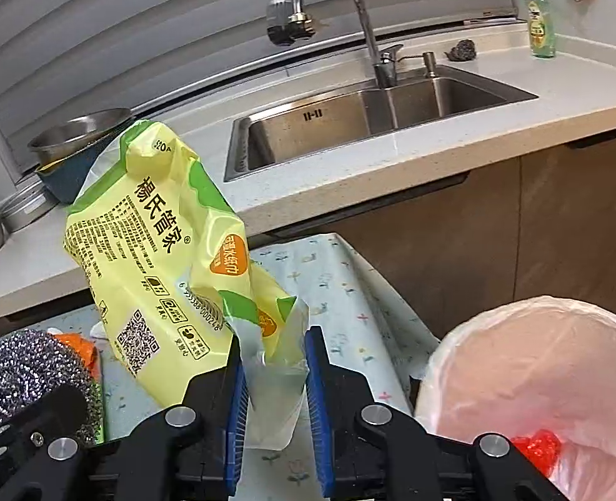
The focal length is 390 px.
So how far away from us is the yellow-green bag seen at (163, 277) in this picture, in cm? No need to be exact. I'd estimate 15 cm.
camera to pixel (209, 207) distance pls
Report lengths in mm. The camera is 141 mm from pixel (209, 207).
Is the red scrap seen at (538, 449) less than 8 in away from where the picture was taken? No.
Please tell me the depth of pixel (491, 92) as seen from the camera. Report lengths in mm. 662 mm.
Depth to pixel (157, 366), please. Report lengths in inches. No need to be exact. 5 in, roughly.
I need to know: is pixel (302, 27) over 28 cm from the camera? Yes.
